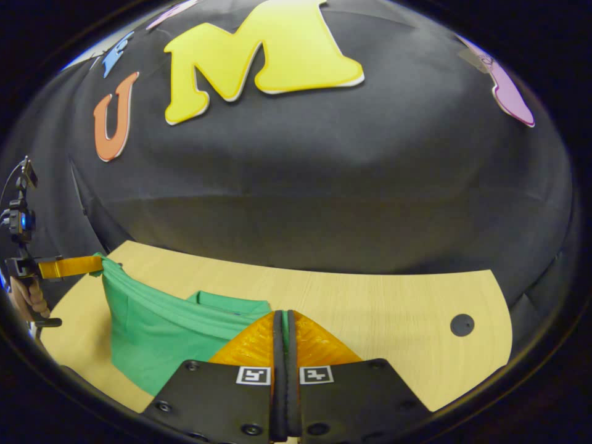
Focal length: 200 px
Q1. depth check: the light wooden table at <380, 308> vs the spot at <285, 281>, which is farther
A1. the spot at <285, 281>

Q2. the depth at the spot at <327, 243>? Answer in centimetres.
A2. 33.2 cm

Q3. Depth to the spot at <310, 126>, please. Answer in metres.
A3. 0.233 m

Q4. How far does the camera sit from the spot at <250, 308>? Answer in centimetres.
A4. 29.4 cm

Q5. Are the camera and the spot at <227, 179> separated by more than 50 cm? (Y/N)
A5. N

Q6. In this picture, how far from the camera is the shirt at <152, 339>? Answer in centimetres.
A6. 20.8 cm

